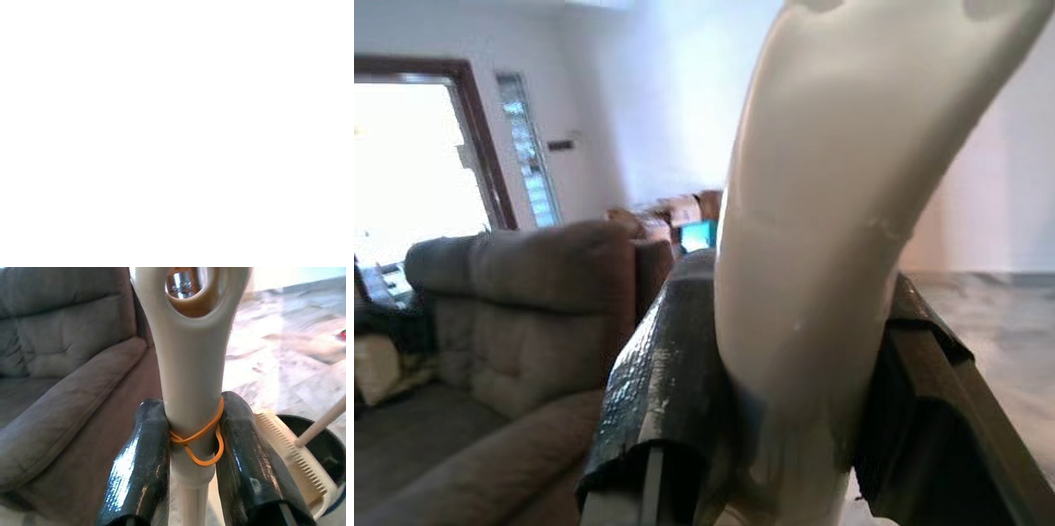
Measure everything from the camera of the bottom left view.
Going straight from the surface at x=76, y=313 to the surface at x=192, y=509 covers 98.4 centimeters.
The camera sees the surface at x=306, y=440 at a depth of 48.8 centimeters.
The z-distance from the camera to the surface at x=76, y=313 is 91.9 centimeters.
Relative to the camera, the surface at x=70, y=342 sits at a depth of 97.1 centimeters.
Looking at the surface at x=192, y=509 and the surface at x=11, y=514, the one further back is the surface at x=11, y=514.
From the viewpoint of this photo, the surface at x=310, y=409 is 110.4 centimeters away.
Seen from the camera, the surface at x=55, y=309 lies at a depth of 97.2 centimeters.
